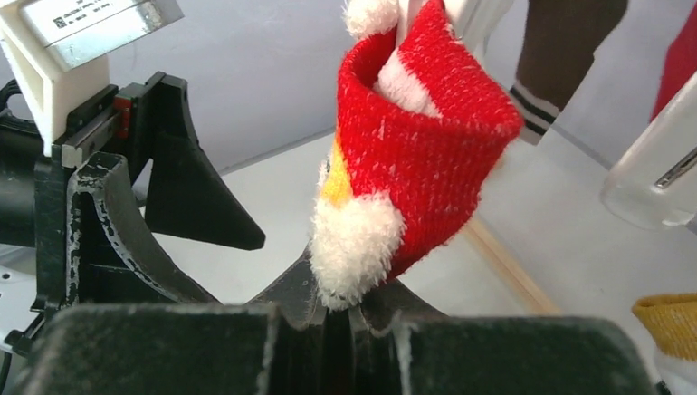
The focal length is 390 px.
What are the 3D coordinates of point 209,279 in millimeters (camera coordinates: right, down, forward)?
(-192, 113, 536)

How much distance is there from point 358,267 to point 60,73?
0.130 m

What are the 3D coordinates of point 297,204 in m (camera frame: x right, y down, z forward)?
(-0.081, 0.011, 0.614)

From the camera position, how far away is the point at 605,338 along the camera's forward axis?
3.3 centimetres

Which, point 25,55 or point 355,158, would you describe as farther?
point 25,55

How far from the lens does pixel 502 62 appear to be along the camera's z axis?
0.775 m

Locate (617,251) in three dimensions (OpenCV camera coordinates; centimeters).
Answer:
(36.4, 7.3, 52.9)

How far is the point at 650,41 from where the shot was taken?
0.535 m

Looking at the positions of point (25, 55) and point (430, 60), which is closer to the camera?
point (430, 60)

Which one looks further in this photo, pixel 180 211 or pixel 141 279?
pixel 180 211

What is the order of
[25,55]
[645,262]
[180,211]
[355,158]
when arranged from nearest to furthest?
[355,158], [25,55], [180,211], [645,262]

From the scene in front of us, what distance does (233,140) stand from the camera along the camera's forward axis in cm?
70.4

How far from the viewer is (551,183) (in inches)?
24.02

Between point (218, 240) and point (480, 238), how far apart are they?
38.5 cm

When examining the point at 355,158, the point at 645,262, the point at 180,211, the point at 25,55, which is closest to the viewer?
the point at 355,158

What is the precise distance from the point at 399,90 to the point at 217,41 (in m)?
0.572

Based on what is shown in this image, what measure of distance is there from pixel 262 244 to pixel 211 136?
1.522ft

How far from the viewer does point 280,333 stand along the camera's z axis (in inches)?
1.31

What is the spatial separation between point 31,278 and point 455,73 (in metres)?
0.432

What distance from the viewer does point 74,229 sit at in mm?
132

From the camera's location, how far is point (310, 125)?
0.758 metres

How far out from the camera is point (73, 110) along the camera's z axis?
0.149 m

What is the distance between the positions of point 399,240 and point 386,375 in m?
0.040
